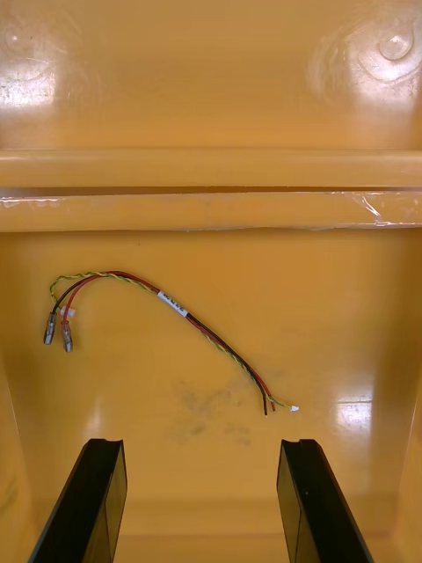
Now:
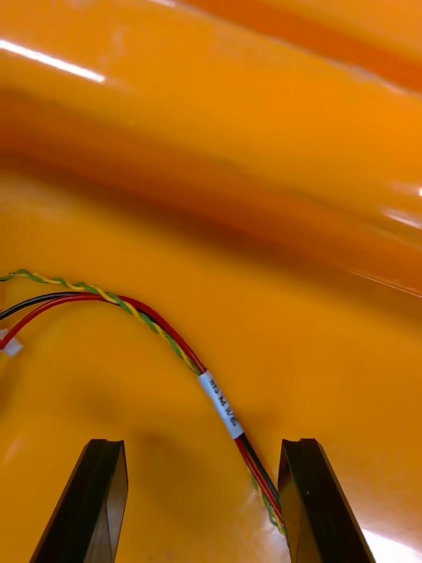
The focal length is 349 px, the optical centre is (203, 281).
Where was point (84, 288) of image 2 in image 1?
[90, 274]
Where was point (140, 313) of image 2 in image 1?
[118, 276]
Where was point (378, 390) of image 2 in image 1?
[243, 270]
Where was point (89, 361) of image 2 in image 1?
[106, 306]
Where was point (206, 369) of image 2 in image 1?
[159, 290]
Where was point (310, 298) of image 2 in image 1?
[193, 240]
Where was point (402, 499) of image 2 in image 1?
[277, 317]
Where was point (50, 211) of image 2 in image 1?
[61, 246]
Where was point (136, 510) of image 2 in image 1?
[157, 366]
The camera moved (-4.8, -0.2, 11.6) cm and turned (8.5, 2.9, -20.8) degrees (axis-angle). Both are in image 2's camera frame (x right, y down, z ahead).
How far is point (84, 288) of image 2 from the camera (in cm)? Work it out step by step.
Match in image 1: (90, 274)
Lens distortion: small
Corrected for the turn = (90, 274) rotated by (-8.5, -2.9, 20.8) degrees = (71, 281)
Shift in x = 71 − 84 = -13 px
Pixels from centre = 71 − 203 = -132 px
Depth = (focal length × move right − pixels from centre × move ahead) ÷ shift = (349 × (-4.8) − (-132) × 11.6) ÷ (-13) = (-1675.2 − (-1531.2)) ÷ (-13) = -144 ÷ (-13) = 11.1 cm
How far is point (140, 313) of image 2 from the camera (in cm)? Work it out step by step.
Match in image 1: (118, 276)
Lens distortion: small
Corrected for the turn = (118, 276) rotated by (-8.5, -2.9, 20.8) degrees = (97, 293)
Shift in x = 97 − 140 = -43 px
Pixels from centre = 97 − 203 = -106 px
Depth = (focal length × move right − pixels from centre × move ahead) ÷ shift = (349 × (-4.8) − (-106) × 11.6) ÷ (-43) = (-1675.2 − (-1229.6)) ÷ (-43) = -445.6 ÷ (-43) = 10.4 cm
